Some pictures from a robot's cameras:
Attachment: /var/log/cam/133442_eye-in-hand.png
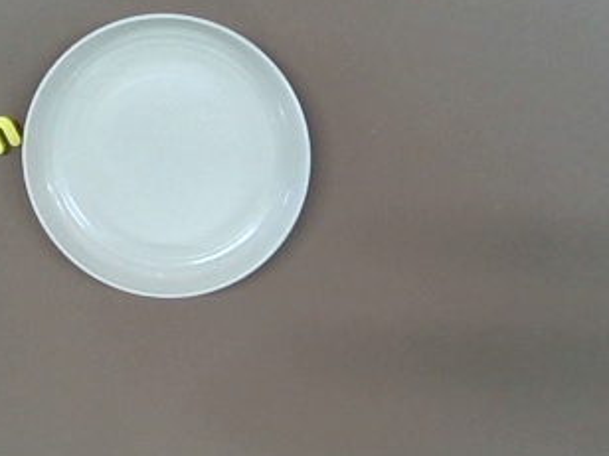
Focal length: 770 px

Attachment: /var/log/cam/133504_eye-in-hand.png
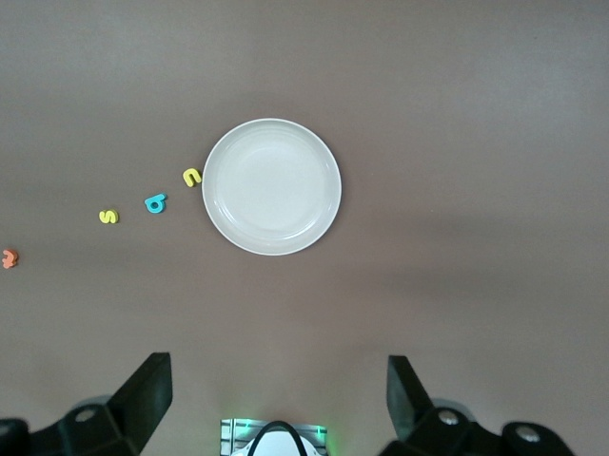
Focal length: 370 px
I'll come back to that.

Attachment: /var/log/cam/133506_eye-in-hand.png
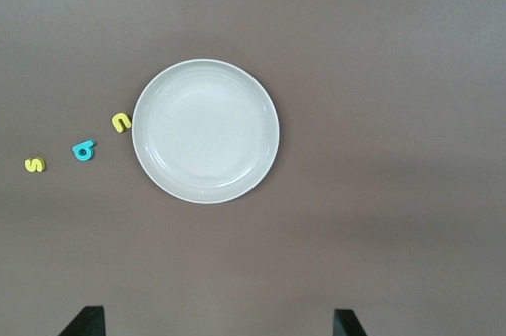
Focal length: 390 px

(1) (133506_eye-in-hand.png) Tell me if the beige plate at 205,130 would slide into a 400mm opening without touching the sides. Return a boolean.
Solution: True
